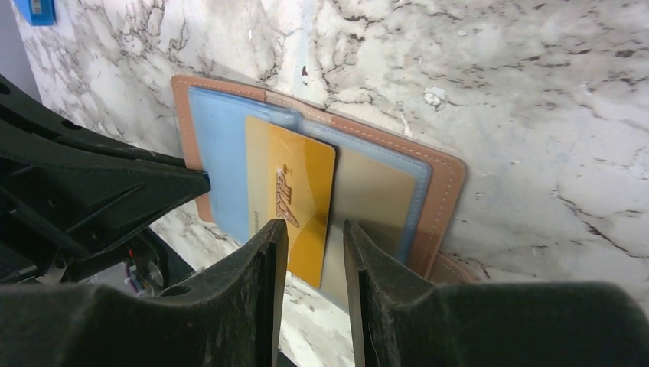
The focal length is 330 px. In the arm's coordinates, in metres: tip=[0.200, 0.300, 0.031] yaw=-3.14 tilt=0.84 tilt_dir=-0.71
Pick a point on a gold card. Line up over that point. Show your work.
Gold card: pixel (288, 195)
Going straight down, the gripper lands at: (331, 218)
Gap right in the picture ~ -0.025 m
Gap up in the picture ~ 0.006 m
Picture right, in the arm's axes = (cos(yaw), sin(yaw)) = (cos(-3.14), sin(-3.14)) = (-1.000, -0.002)
Picture up, in the arm's axes = (-sin(yaw), cos(yaw)) = (0.002, -1.000)
Move = gap right * picture right + gap up * picture up = -0.025 * (-1.000, -0.002) + 0.006 * (0.002, -1.000) = (0.025, -0.006) m
Target = tip + move = (0.200, 0.300) + (0.025, -0.006) = (0.225, 0.294) m
Distance to move = sqrt(0.025**2 + (-0.006)**2) = 0.026 m
Lined up to begin with (within 0.02 m)? 0.026 >= 0.02, so no
